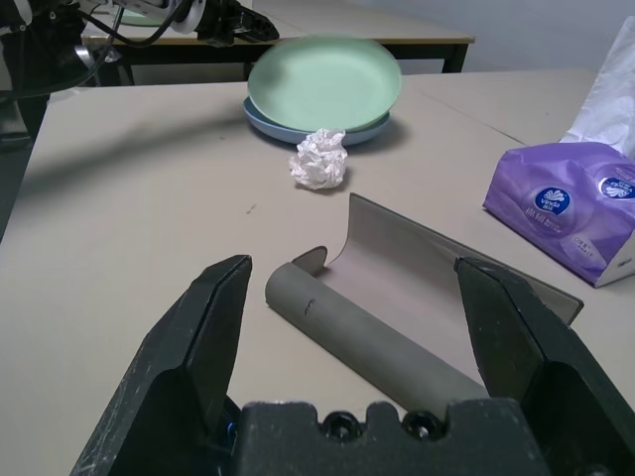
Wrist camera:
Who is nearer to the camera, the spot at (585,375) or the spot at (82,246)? From the camera's viewpoint, the closer of the spot at (585,375) and the spot at (82,246) is the spot at (585,375).
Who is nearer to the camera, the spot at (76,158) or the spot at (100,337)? Looking at the spot at (76,158) and the spot at (100,337), the camera sits closer to the spot at (100,337).
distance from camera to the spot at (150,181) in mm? The spot at (150,181) is at a depth of 368 mm.
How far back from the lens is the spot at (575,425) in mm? The camera is separated from the spot at (575,425) by 71 mm.
